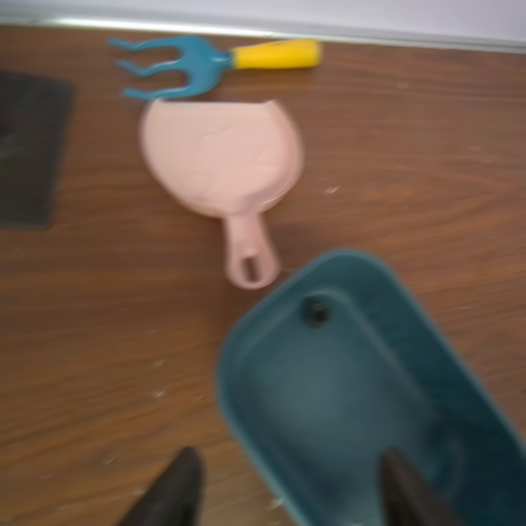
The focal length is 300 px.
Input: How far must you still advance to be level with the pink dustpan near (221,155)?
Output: around 261 millimeters
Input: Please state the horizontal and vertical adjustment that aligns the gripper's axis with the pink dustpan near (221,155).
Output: left: 67 millimeters and up: 63 millimeters
